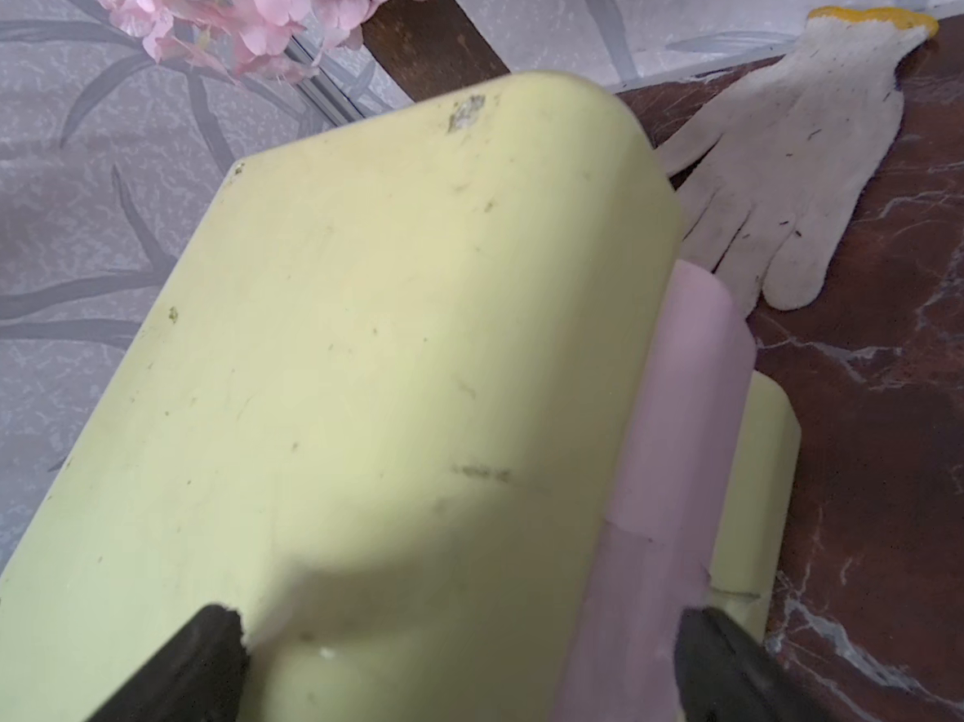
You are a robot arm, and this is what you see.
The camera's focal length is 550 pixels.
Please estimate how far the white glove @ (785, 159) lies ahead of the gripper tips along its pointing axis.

Roughly 28.8cm

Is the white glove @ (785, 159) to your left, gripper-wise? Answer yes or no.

No

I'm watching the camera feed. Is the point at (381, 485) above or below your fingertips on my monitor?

Above

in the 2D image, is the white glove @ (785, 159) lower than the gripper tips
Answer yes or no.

No

